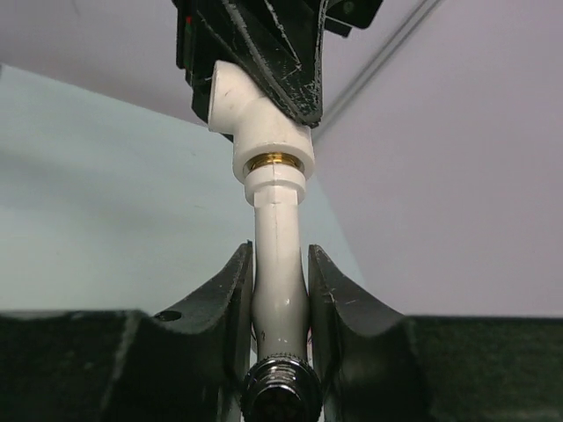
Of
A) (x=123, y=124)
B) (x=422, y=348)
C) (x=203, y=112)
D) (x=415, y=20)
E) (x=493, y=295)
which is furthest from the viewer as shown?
(x=415, y=20)

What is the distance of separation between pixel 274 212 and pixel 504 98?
2.117 ft

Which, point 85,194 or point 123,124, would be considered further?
point 123,124

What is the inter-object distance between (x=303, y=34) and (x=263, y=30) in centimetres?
2.0

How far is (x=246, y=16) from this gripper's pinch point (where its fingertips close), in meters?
0.107

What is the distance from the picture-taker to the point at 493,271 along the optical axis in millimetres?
584

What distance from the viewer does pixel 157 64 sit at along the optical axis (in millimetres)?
688

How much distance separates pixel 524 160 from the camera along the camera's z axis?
0.569 metres

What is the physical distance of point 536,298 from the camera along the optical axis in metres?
0.531

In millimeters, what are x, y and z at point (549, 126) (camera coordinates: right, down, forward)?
(425, -140, 548)

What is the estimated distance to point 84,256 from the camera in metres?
0.448

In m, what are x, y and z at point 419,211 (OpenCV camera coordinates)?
(0.276, -0.004, 0.708)

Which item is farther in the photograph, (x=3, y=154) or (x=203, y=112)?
(x=3, y=154)

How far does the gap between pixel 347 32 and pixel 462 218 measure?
1.591 ft

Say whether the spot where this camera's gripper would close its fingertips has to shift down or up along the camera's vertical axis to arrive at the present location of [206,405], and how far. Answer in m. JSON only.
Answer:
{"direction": "down", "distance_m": 0.020}

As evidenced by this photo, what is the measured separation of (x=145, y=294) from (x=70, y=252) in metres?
0.109

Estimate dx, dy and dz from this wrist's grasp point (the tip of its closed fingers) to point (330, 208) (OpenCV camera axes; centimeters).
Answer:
(11.7, -2.8, 74.1)

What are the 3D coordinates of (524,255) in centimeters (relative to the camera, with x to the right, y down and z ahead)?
(38.7, 6.8, 55.1)

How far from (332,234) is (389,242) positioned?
13.4 cm

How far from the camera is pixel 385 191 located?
778 mm

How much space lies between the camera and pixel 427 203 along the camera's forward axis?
69.5 cm

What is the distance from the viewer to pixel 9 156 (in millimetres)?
472

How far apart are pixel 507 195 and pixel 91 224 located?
0.662 m

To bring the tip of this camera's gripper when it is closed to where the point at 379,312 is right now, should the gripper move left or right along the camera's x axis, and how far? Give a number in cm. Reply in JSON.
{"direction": "right", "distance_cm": 2.3}

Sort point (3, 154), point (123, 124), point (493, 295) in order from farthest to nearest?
point (123, 124), point (493, 295), point (3, 154)

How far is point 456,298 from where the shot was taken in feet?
2.048

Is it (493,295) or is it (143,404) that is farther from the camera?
(493,295)
